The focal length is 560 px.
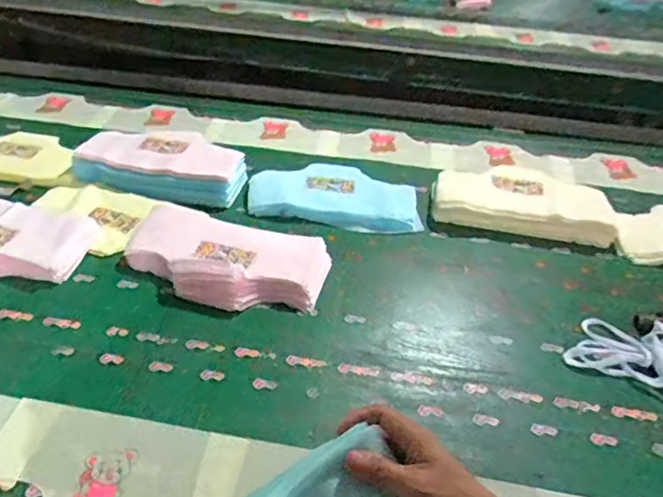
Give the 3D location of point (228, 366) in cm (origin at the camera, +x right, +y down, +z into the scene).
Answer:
(-14.7, 16.9, 79.1)

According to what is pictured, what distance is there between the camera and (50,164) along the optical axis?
3.557ft

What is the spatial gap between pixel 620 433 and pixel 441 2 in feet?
5.01

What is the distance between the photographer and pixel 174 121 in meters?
1.32

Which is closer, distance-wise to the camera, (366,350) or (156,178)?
(366,350)

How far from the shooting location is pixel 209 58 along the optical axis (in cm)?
190.6

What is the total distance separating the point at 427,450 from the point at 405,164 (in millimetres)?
864

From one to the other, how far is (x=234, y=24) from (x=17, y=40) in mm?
831

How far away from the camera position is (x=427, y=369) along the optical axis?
0.82 meters

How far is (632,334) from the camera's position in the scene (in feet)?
2.89

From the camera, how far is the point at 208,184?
1.05 metres

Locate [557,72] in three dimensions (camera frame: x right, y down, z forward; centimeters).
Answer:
(68.4, -53.5, 175.9)

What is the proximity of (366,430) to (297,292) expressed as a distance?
42.5 cm

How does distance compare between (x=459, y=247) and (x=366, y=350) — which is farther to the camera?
(x=459, y=247)

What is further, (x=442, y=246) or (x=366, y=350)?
(x=442, y=246)

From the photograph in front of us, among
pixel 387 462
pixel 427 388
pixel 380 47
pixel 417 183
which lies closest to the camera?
pixel 387 462

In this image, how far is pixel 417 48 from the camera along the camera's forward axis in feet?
5.58

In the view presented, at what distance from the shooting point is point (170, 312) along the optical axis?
2.822ft

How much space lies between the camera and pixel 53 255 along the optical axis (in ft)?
2.98

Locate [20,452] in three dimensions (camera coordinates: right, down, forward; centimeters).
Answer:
(-38.4, 25.3, 66.6)

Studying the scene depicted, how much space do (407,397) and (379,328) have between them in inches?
5.02

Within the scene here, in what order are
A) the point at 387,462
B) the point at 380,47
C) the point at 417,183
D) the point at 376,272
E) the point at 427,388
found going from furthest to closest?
the point at 380,47
the point at 417,183
the point at 376,272
the point at 427,388
the point at 387,462

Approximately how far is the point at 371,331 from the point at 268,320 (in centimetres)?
16.0
